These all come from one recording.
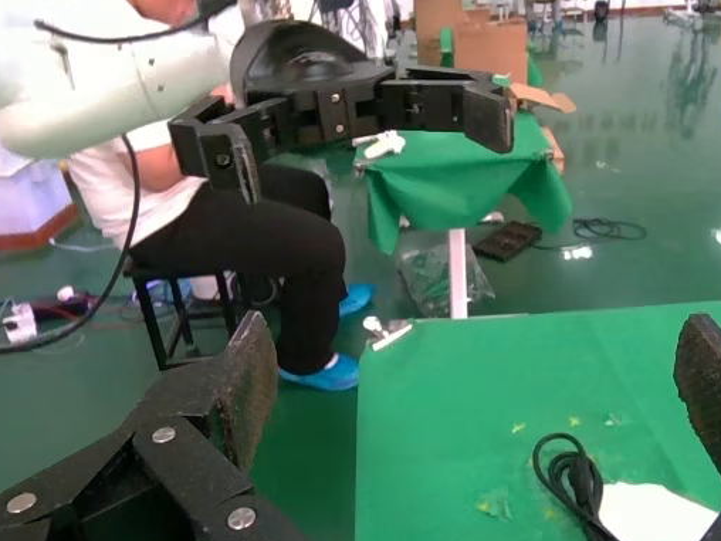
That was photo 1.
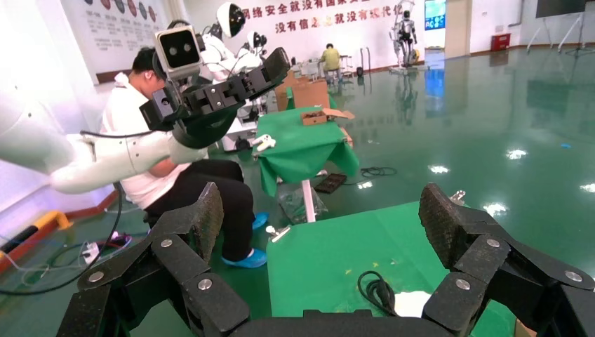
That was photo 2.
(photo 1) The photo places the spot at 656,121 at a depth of 368 cm.
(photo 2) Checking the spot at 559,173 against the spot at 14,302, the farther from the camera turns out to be the spot at 559,173.
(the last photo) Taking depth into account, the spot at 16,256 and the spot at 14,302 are 69 cm apart.
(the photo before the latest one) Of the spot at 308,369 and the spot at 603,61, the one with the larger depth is the spot at 603,61.
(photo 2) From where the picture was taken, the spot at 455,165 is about 259 cm away.
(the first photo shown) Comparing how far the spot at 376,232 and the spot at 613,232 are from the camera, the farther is the spot at 613,232.
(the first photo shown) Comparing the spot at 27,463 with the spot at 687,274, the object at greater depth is the spot at 687,274.
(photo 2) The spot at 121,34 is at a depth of 394 cm.
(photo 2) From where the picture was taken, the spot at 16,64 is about 240 cm away.
